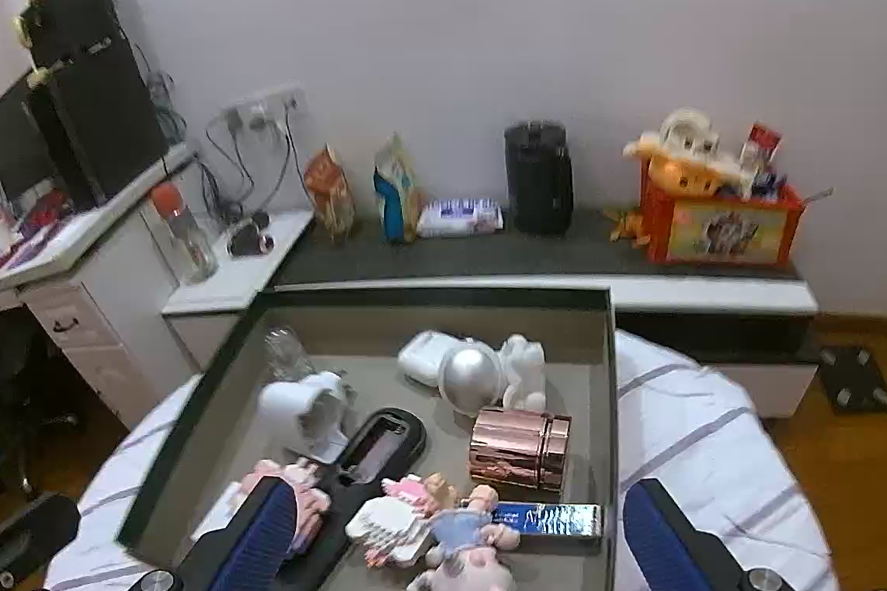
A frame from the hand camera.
Can you estimate how wide the copper cylinder at [515, 448] actually is (centimeters)? Round it. About 5 centimeters across.
What's the range from the camera to the copper cylinder at [515, 448] (centimeters)? Round it. Somewhere near 25 centimeters.
